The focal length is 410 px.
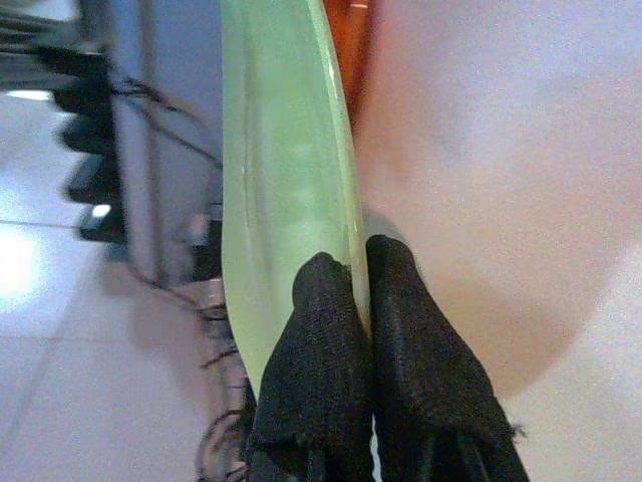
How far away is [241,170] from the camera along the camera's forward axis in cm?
21.5

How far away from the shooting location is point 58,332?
0.691 metres

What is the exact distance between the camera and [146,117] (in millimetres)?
553

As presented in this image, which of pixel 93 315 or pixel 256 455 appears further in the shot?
pixel 93 315

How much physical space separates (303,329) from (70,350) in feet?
2.475

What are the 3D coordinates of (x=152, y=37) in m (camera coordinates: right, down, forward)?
(-0.213, -0.260, 0.500)

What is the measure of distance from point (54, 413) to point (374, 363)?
71.6 cm

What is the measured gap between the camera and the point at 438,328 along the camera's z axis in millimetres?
66

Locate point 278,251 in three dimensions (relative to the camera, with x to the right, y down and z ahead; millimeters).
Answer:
(-21, 2, 187)

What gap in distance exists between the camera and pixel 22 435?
576 mm

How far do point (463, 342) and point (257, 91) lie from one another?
0.515ft

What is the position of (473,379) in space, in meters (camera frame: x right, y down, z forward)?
(0.022, 0.020, 0.061)

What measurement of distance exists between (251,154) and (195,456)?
1.837 feet

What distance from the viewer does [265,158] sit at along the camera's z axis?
0.186 m

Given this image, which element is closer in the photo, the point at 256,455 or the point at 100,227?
the point at 256,455

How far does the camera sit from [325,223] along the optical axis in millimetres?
146

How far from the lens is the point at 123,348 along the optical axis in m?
0.698

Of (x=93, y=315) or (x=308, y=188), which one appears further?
(x=93, y=315)

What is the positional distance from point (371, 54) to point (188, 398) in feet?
1.933

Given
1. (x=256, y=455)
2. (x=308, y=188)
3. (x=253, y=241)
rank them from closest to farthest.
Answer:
1. (x=256, y=455)
2. (x=308, y=188)
3. (x=253, y=241)

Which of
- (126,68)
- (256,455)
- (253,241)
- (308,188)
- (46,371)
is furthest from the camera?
(46,371)

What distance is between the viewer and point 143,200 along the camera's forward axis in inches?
26.15
